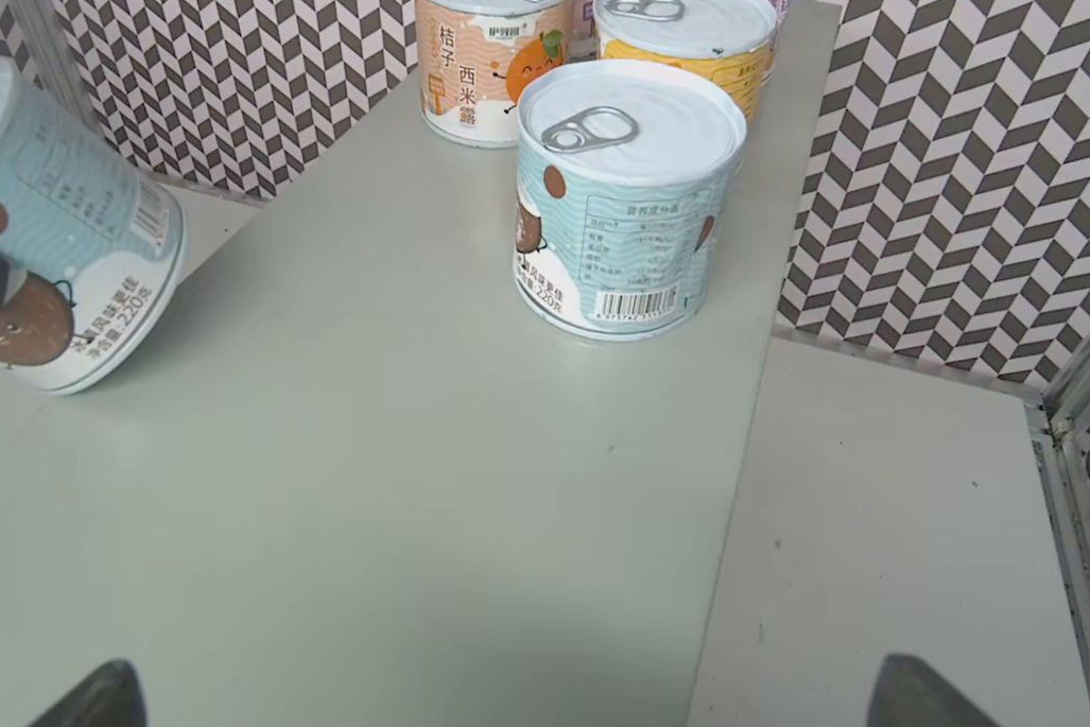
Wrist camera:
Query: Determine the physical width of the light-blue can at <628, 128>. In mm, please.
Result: 64
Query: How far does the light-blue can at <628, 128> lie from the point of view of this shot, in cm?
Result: 23.0
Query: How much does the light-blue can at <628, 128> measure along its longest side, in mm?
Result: 95
